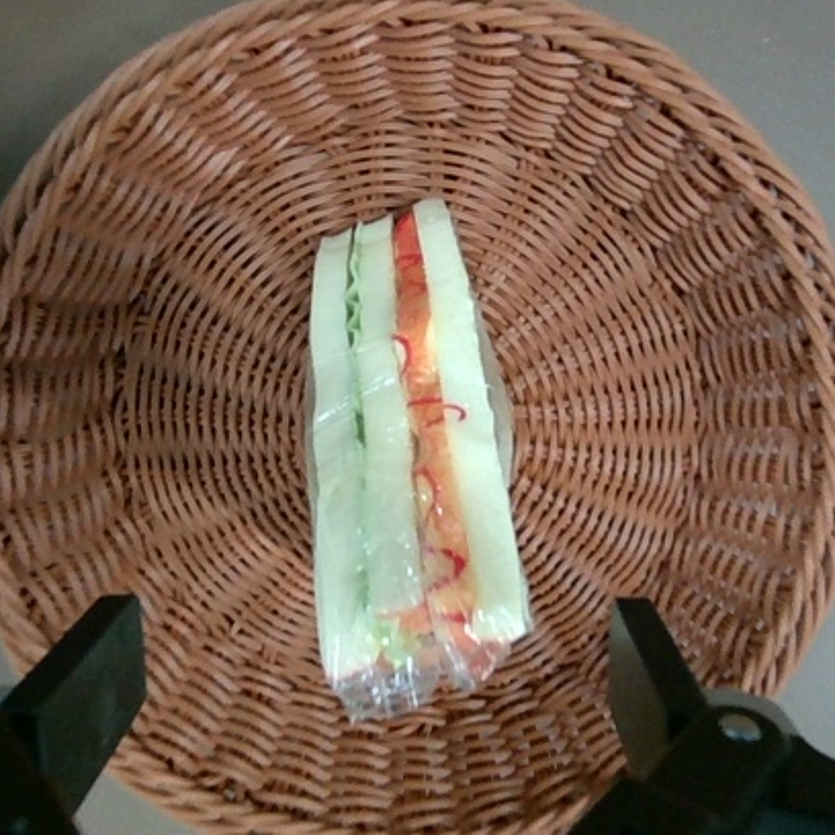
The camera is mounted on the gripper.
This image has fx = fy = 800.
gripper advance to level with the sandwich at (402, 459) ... 4.2 centimetres
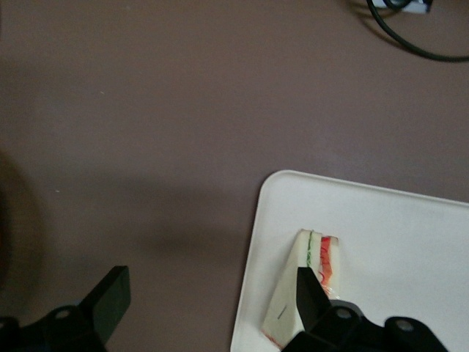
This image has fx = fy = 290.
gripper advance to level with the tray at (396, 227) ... 18.7 centimetres
